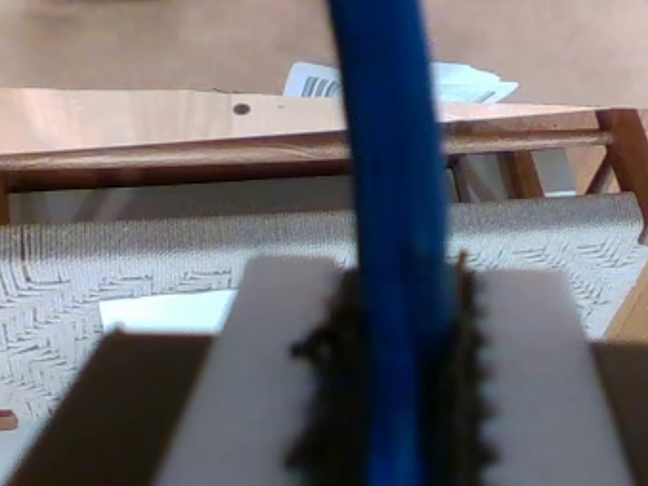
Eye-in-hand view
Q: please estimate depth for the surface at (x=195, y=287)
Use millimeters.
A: 1447
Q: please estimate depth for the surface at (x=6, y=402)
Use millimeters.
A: 1601
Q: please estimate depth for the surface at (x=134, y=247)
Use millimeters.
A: 1397
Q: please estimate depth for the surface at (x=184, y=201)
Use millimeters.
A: 1834
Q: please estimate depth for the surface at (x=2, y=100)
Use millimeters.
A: 526
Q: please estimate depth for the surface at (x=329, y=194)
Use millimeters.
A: 1845
